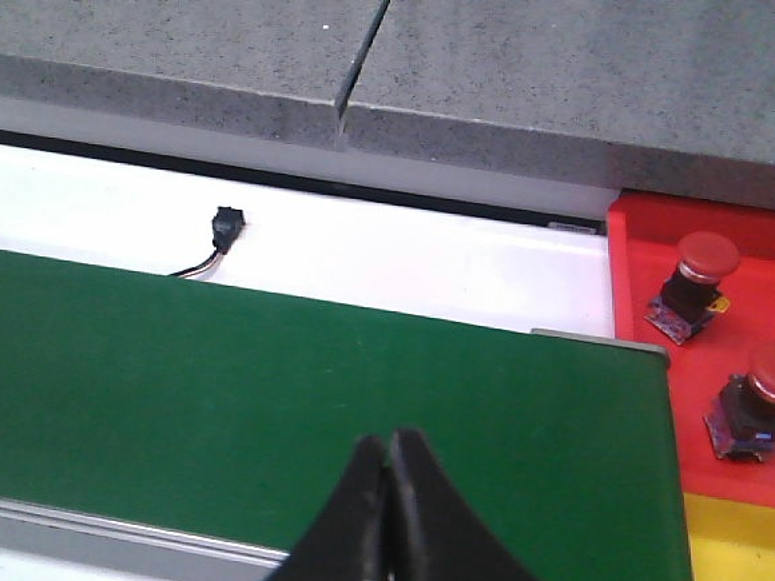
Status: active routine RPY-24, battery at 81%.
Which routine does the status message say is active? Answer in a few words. Routine RPY-24
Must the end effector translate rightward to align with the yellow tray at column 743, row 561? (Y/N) Y
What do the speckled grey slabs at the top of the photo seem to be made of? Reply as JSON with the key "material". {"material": "stone"}
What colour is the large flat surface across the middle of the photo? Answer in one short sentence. The large flat surface is dark green.
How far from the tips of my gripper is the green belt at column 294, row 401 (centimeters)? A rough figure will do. about 24 cm
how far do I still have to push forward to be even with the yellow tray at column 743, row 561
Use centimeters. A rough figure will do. about 20 cm
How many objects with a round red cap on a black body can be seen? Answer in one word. Two
